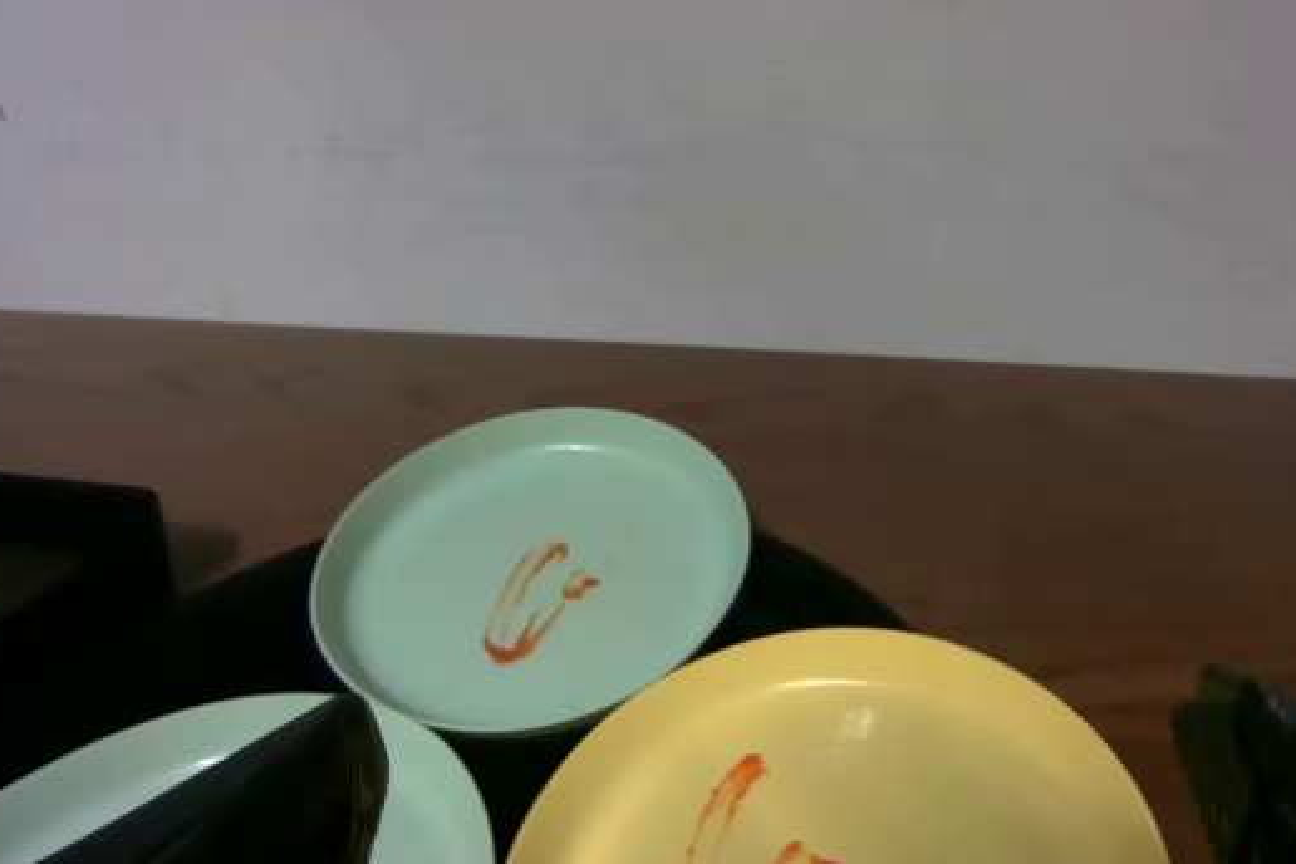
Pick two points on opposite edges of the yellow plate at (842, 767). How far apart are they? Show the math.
Real size ≈ 17.8 cm
Edges: (563, 766), (1118, 766)
Size in the image = 1118 - 563 = 555 px
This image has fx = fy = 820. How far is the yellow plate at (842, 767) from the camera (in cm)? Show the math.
Distance from the camera = focal length × real size / size in the image = 820 × 17.8 / 555 = 26.3 cm
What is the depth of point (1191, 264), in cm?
55.9
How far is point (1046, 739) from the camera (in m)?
0.268
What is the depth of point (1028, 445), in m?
0.506
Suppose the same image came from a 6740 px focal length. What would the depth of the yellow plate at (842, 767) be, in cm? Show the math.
Distance from the camera = focal length × real size / size in the image = 6740 × 17.8 / 555 = 216.2 cm
